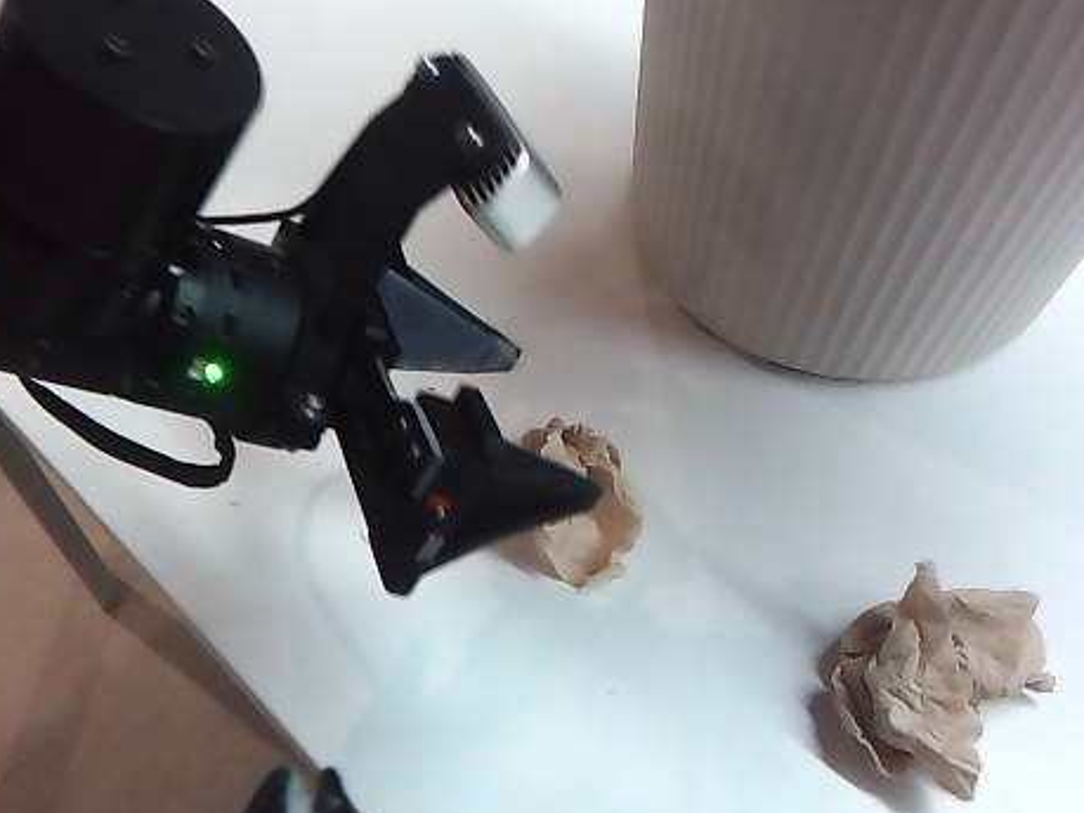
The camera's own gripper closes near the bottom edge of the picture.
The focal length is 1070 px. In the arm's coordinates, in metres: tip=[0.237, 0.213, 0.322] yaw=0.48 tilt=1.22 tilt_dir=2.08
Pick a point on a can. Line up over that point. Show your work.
Can: at (879, 140)
Spot straight below the gripper: below the image
Offset right in the image ≈ 0.144 m
Offset up in the image ≈ 0.244 m
Image right, in the arm's axes = (cos(yaw), sin(yaw)) = (cos(0.48), sin(0.48)) = (0.887, 0.462)
Image up, in the arm's axes = (-sin(yaw), cos(yaw)) = (-0.462, 0.887)
Move = offset right × image right + offset up × image up = 0.144 × (0.887, 0.462) + 0.244 × (-0.462, 0.887) = (0.015, 0.283) m
Target = tip + move = (0.237, 0.213) + (0.015, 0.283) = (0.252, 0.496) m
Length of the move = √(0.015² + 0.283²) = 0.283 m
Already lined up (within 0.02 m)? 0.283 ≥ 0.02, so no
